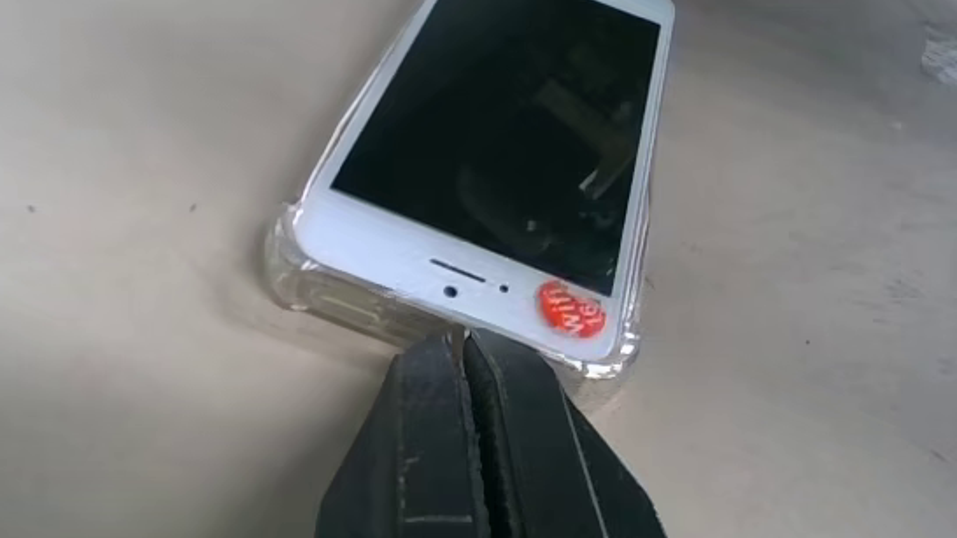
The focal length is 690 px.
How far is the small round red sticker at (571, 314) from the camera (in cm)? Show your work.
Real span ≈ 1.2 cm
Opposite edges: (537, 295), (601, 330)
Span in pixels = √((601 - 537)² + (330 - 295)²) = 73 px
Distance from the camera = focal length · real span / span in pixels = 690 · 1.2 / 73 = 11.3 cm
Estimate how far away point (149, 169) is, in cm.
11.9
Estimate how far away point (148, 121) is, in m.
0.124
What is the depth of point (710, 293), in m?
0.133
